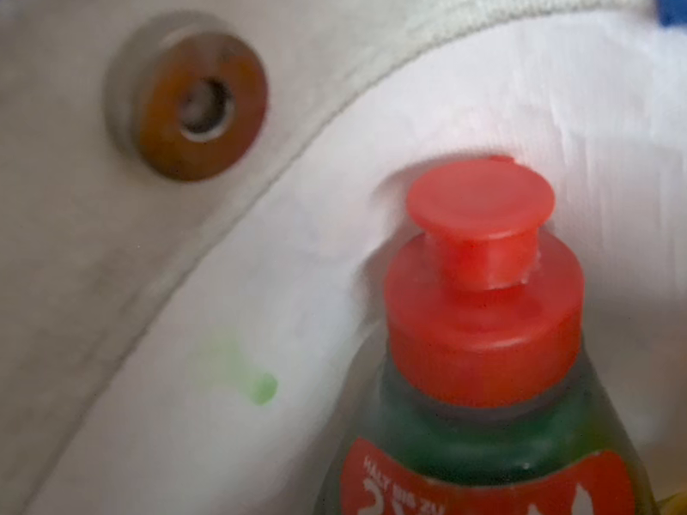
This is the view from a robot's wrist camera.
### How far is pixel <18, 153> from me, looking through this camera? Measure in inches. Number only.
2.3

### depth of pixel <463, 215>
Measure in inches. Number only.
3.0

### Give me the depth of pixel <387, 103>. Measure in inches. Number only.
3.0

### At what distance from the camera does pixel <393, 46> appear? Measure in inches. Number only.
2.8

